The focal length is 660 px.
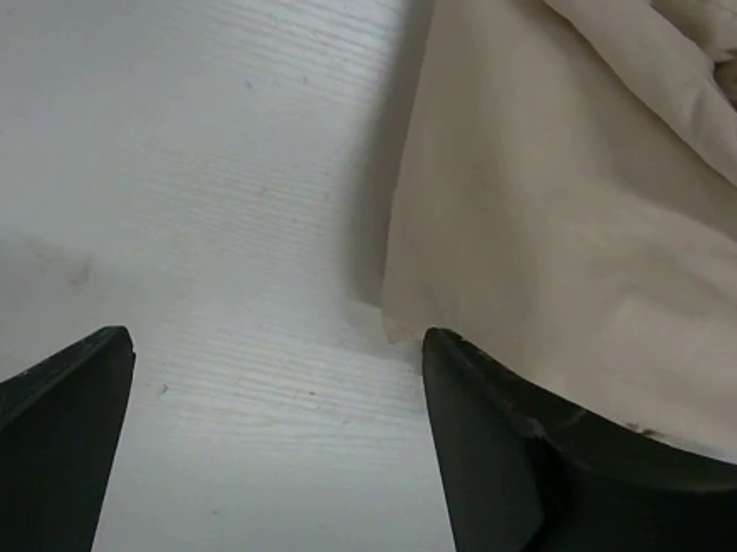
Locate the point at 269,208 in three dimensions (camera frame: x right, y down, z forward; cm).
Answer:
(-4.3, -2.9, 28.3)

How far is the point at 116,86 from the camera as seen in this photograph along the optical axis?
9.78 inches

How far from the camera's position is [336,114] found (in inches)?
11.15

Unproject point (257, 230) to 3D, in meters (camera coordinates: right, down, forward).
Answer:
(-0.049, -0.020, 0.284)

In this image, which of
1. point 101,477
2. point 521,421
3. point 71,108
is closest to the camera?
point 521,421

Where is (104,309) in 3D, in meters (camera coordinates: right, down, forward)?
(-0.111, 0.014, 0.269)

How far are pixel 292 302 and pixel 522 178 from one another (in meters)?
0.114

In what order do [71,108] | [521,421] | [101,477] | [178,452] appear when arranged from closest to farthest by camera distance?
[521,421]
[101,477]
[71,108]
[178,452]

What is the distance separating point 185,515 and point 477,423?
0.241 metres

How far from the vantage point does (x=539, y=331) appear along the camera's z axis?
0.253 metres

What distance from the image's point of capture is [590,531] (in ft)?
0.230

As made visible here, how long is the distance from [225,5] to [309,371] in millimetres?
165

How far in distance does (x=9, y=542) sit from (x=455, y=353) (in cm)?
8.1

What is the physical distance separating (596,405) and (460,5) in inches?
6.46

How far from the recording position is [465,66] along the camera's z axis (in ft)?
0.882

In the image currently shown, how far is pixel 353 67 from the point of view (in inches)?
11.06

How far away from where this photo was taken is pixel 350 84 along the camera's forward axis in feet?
0.926

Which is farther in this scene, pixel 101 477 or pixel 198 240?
pixel 198 240

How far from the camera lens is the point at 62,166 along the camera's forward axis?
0.249 metres

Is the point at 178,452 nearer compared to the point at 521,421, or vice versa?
the point at 521,421

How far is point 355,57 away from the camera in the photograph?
28.0 cm

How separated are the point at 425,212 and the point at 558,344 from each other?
0.256 feet
